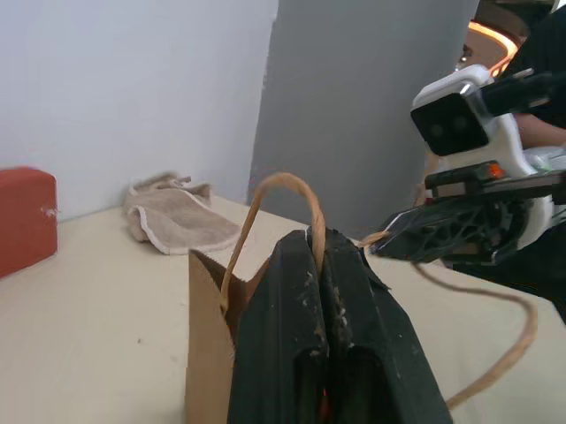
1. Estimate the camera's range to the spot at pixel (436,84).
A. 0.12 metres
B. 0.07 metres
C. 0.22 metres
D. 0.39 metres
C. 0.22 metres
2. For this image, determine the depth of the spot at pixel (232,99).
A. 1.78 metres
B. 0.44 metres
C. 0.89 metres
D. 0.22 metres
C. 0.89 metres
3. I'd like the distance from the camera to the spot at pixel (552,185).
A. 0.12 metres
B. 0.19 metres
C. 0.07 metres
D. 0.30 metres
B. 0.19 metres
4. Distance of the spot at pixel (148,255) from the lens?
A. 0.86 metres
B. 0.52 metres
B. 0.52 metres
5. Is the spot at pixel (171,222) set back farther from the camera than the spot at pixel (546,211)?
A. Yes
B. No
A. Yes
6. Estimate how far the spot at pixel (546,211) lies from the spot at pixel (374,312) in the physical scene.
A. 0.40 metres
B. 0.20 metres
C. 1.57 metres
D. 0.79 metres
B. 0.20 metres
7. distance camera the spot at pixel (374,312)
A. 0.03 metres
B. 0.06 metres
B. 0.06 metres
